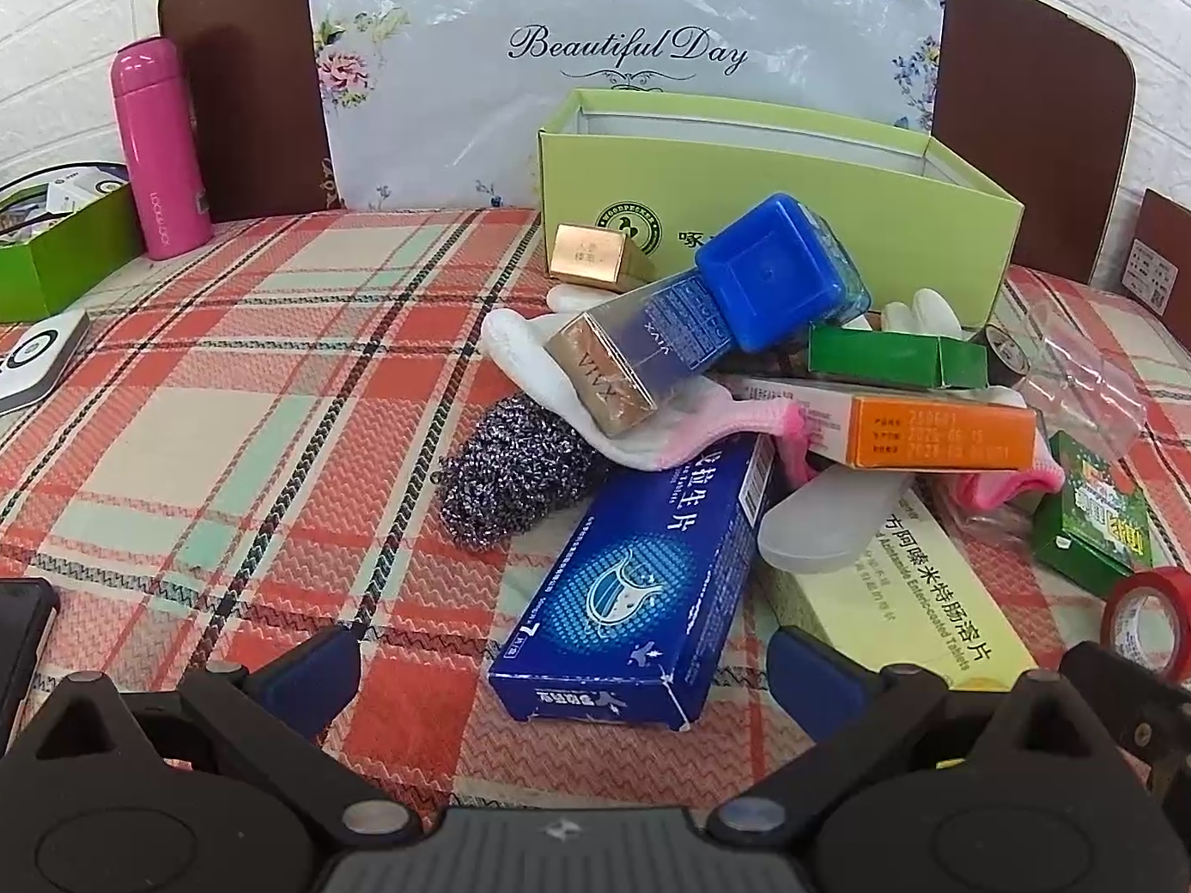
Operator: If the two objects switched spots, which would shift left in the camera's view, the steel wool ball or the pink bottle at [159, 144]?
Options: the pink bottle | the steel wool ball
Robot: the steel wool ball
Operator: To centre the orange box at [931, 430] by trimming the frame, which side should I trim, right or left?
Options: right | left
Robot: left
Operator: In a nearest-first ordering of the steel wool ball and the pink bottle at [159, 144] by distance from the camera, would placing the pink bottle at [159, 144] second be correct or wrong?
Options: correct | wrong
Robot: correct
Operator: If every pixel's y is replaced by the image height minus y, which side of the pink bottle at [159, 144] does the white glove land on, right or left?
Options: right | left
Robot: right
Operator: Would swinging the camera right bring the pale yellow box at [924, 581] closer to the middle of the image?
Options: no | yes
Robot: yes
